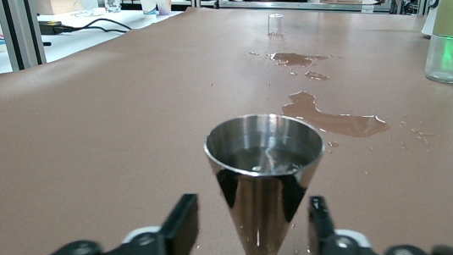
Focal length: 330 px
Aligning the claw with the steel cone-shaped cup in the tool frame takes 0.6 cm to the right and 3.6 cm up.
